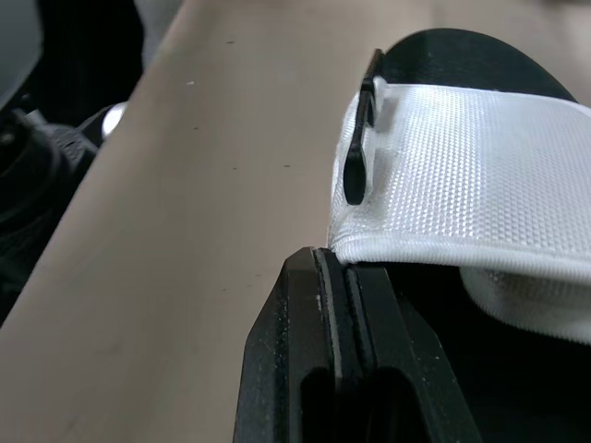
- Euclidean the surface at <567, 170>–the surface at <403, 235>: 1.9in
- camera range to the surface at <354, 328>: 2.4in
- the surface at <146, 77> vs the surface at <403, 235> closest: the surface at <403, 235>
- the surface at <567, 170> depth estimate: 3.3in
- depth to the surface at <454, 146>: 3.6in
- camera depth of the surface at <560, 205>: 2.9in
